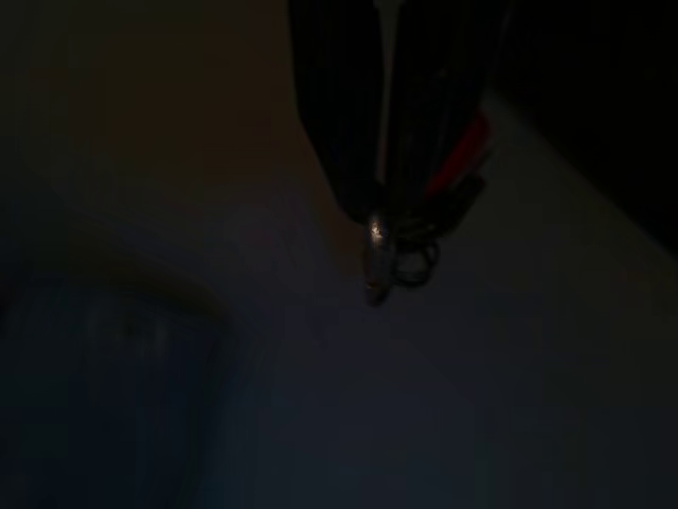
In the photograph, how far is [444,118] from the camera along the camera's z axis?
0.075 meters

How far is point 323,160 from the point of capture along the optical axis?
0.286 feet

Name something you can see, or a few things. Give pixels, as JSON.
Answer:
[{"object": "key ring", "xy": [397, 259]}]

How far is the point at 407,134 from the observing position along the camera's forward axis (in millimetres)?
78
